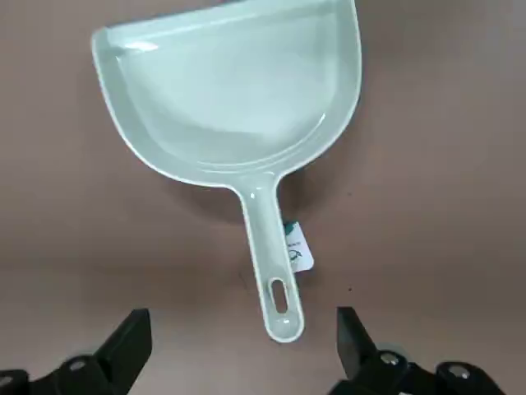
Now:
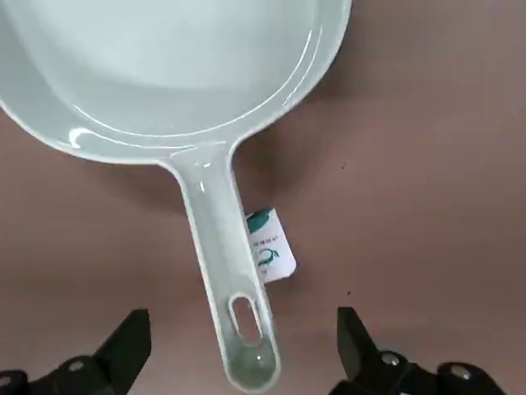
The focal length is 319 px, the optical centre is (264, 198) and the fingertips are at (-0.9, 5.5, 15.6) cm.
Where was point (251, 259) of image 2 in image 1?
[286, 254]
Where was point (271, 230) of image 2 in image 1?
[295, 237]
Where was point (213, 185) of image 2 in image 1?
[263, 202]
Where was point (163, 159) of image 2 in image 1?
[228, 182]
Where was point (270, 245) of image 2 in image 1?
[295, 247]
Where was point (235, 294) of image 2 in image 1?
[273, 277]
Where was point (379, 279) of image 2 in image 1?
[374, 279]
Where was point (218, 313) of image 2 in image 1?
[262, 289]
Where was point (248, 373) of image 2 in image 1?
[281, 329]
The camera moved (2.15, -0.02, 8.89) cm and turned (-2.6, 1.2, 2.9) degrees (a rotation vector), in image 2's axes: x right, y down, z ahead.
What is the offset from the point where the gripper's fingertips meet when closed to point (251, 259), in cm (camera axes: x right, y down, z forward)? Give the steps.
In image 1: (286, 254)
Lens distortion: small
With the camera's turn undone = (286, 254) rotated by (2.6, -1.2, -2.9) degrees = (282, 238)
Parallax in x = 282 - 251 = 31 px
Pixels from centre = 282 - 264 = 18 px
Depth = (focal length * move right - pixels from centre * move ahead) / parallax = (319 * 2.15 - 18 * 8.89) / 31 = (685.85 - 160.02) / 31 = 525.83 / 31 = 17.0 cm
Right of the camera = (x - centre x) * depth / focal length = (251 - 264) * 17.0 / 319 = -0.7 cm
Down from the camera = (y - centre y) * depth / focal length = (259 - 198) * 17.0 / 319 = 3.3 cm
From the fingertips = (right, down, depth) - fingertips = (-0.7, 3.3, 17.0) - (-0.9, 5.5, 15.6) = (0.2, -2.2, 1.4) cm
Between the fingers? no
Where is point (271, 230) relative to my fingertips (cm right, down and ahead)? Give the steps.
In image 1: (295, 237)
Lens distortion: small
With the camera's turn undone = (295, 237) rotated by (2.6, -1.2, -2.9) degrees = (290, 221)
Parallax in x = 290 - 271 = 19 px
Pixels from centre = 290 - 264 = 26 px
Depth = (focal length * move right - pixels from centre * move ahead) / parallax = (319 * 2.15 - 26 * 8.89) / 19 = (685.85 - 231.14) / 19 = 454.71 / 19 = 23.9 cm
Right of the camera = (x - centre x) * depth / focal length = (271 - 264) * 23.9 / 319 = 0.5 cm
Down from the camera = (y - centre y) * depth / focal length = (230 - 198) * 23.9 / 319 = 2.4 cm
From the fingertips = (right, down, depth) - fingertips = (0.5, 2.4, 23.9) - (-0.9, 5.5, 15.6) = (1.4, -3.1, 8.3) cm
Between the fingers? no
